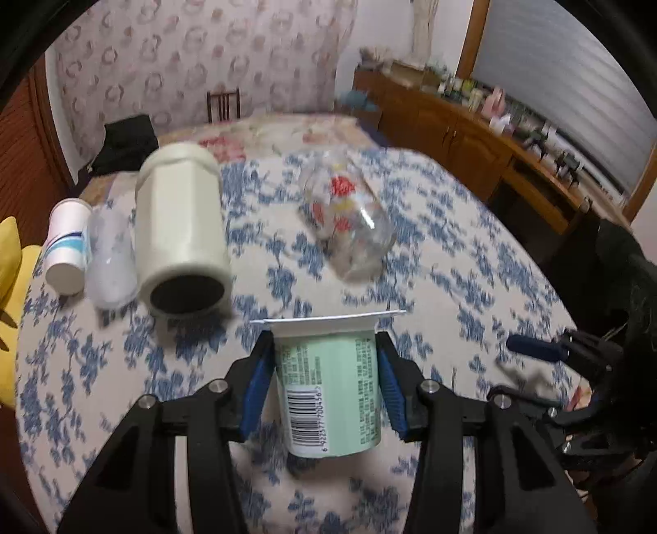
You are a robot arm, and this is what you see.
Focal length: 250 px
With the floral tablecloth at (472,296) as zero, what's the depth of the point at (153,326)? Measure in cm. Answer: approximately -6.0 cm
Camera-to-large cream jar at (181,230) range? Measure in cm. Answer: approximately 13.8 cm
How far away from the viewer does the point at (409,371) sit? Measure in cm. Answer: approximately 8.6 cm
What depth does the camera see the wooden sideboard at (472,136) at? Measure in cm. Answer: approximately 101.4 cm
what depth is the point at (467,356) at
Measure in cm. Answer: approximately 18.3 cm
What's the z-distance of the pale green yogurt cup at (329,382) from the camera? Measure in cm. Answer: approximately 8.9 cm
